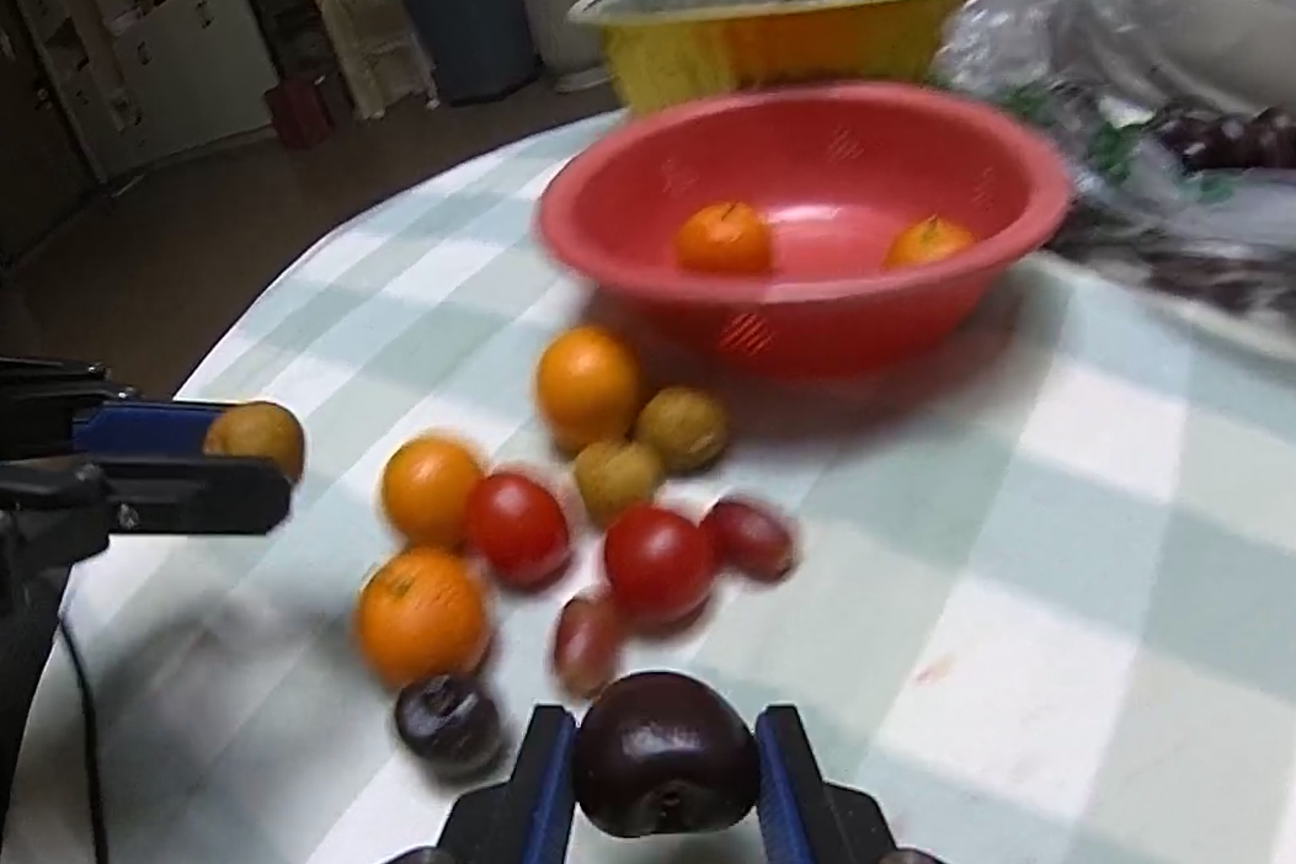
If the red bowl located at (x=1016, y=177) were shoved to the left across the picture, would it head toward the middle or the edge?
the middle

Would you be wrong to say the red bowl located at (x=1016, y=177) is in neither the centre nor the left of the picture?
no

